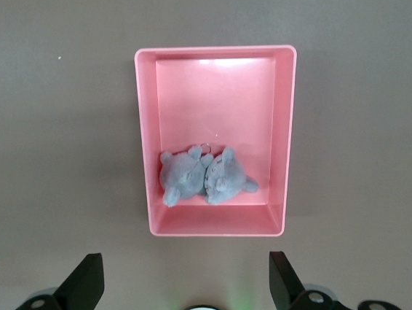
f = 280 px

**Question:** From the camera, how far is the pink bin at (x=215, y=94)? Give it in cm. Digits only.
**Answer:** 52.9

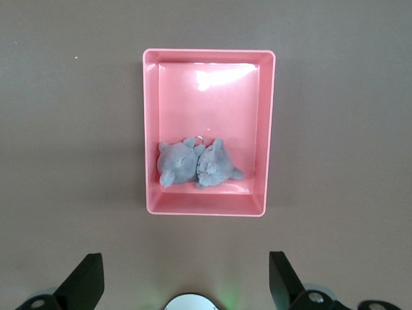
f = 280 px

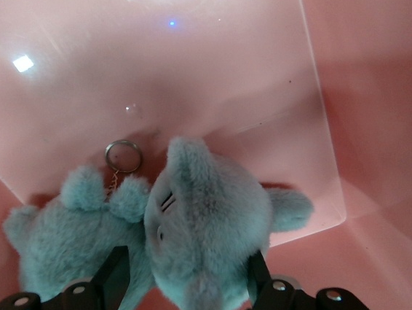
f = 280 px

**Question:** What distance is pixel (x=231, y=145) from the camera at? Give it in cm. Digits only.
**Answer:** 18.6

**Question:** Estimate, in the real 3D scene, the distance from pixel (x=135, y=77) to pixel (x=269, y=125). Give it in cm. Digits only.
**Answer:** 8.8

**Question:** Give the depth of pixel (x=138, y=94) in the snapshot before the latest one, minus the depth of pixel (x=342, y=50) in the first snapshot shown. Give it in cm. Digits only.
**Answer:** 12.5

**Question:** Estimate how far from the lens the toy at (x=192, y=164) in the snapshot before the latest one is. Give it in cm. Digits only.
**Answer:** 59.6

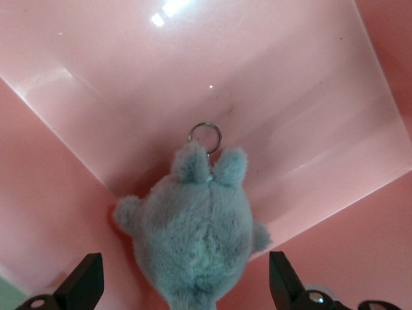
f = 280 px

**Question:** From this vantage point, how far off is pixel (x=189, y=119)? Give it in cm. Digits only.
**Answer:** 20.5

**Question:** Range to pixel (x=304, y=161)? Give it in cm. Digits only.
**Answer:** 22.4

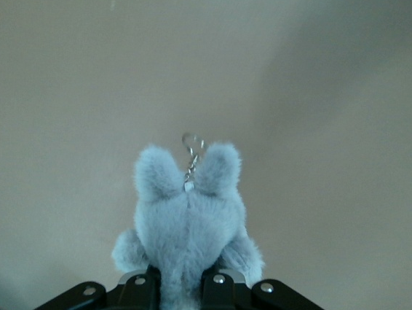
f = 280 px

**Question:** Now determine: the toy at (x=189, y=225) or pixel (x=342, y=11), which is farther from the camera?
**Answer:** pixel (x=342, y=11)

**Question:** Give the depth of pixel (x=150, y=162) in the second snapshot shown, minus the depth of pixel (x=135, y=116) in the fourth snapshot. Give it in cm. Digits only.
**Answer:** 37.8

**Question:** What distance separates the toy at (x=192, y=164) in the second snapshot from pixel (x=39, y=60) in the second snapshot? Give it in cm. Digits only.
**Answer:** 40.5

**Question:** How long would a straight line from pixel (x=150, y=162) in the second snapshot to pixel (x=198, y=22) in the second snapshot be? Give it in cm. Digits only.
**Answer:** 30.7

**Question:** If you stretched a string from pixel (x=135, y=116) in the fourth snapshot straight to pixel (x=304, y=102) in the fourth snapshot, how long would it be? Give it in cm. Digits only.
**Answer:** 12.2

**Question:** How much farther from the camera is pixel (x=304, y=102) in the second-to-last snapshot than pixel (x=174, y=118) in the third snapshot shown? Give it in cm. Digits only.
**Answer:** 2.9

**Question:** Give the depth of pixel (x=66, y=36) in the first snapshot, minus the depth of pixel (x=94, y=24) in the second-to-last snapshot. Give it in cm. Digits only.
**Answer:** 33.0

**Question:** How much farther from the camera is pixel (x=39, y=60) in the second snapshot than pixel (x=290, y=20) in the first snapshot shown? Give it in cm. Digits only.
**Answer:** 12.3

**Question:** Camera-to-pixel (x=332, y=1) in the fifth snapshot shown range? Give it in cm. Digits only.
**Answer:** 27.2

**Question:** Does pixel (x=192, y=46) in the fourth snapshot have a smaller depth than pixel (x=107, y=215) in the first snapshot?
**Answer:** Yes.

